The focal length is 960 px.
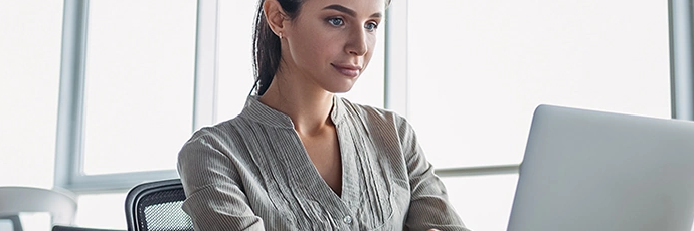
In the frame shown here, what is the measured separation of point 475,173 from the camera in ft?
11.6

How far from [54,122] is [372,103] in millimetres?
2595

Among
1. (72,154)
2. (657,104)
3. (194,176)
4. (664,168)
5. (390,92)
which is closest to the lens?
(664,168)

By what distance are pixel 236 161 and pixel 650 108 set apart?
2.02 meters

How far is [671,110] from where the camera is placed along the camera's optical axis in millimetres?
2915

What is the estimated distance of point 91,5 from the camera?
5689 mm

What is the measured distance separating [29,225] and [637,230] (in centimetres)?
486

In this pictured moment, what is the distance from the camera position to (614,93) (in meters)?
3.17

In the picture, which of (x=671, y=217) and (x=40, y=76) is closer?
(x=671, y=217)

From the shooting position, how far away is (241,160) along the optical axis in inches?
56.4

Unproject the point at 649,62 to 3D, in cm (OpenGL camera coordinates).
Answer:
(99, 17, -307)

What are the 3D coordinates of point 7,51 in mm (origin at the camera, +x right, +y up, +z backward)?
(-2184, 414, -6359)

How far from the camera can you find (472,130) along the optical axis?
3695 millimetres

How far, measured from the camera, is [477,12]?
12.1ft

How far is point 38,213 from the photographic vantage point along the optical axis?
5.10 meters

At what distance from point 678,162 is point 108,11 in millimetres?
4811

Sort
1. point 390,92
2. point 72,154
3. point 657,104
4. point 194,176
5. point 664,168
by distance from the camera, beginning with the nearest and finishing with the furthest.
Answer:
1. point 664,168
2. point 194,176
3. point 657,104
4. point 390,92
5. point 72,154

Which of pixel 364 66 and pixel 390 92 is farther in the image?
pixel 390 92

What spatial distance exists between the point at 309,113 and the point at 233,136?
15cm

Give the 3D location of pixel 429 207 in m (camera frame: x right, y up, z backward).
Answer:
(0.14, -0.15, -1.58)

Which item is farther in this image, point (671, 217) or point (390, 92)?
point (390, 92)

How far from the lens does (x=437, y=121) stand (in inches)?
151

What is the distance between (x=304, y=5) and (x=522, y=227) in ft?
2.22
